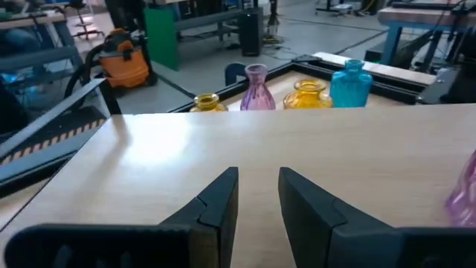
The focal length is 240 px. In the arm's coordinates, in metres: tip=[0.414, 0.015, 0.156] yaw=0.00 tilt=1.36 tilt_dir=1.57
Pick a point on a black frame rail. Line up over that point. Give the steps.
Black frame rail: at (27, 170)
Spot straight below the gripper: (261, 208)
Offset right in the image ~ -0.335 m
Offset up in the image ~ 0.193 m
Image right, in the arm's axes = (cos(yaw), sin(yaw)) = (cos(0.00), sin(0.00)) = (1.000, 0.000)
Image up, in the arm's axes = (-sin(yaw), cos(yaw)) = (0.000, 1.000)
Move = offset right * image right + offset up * image up = -0.335 * (1.000, 0.000) + 0.193 * (0.000, 1.000) = (-0.335, 0.193) m
New position = tip + move = (0.414, 0.015) + (-0.335, 0.193) = (0.079, 0.208) m
Distance to move = sqrt((-0.335)**2 + 0.193**2) = 0.387 m
Lined up before moving (within 0.02 m)? 0.387 >= 0.02, so no
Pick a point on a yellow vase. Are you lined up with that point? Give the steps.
Yellow vase: at (308, 97)
Spot straight below the gripper: (261, 208)
Offset right in the image ~ 0.087 m
Offset up in the image ~ 0.240 m
Image right, in the arm's axes = (cos(yaw), sin(yaw)) = (cos(0.00), sin(0.00)) = (1.000, 0.000)
Image up, in the arm's axes = (-sin(yaw), cos(yaw)) = (0.000, 1.000)
Move = offset right * image right + offset up * image up = 0.087 * (1.000, 0.000) + 0.240 * (0.000, 1.000) = (0.087, 0.240) m
New position = tip + move = (0.414, 0.015) + (0.087, 0.240) = (0.501, 0.255) m
Distance to move = sqrt(0.087**2 + 0.240**2) = 0.255 m
Lined up (within 0.02 m)? 0.255 >= 0.02, so no
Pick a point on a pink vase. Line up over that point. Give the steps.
Pink vase: at (258, 100)
Spot straight below the gripper: (261, 208)
Offset right in the image ~ 0.019 m
Offset up in the image ~ 0.288 m
Image right, in the arm's axes = (cos(yaw), sin(yaw)) = (cos(0.00), sin(0.00)) = (1.000, 0.000)
Image up, in the arm's axes = (-sin(yaw), cos(yaw)) = (0.000, 1.000)
Move = offset right * image right + offset up * image up = 0.019 * (1.000, 0.000) + 0.288 * (0.000, 1.000) = (0.019, 0.288) m
New position = tip + move = (0.414, 0.015) + (0.019, 0.288) = (0.433, 0.303) m
Distance to move = sqrt(0.019**2 + 0.288**2) = 0.289 m
Lined up before moving (within 0.02 m)? 0.289 >= 0.02, so no
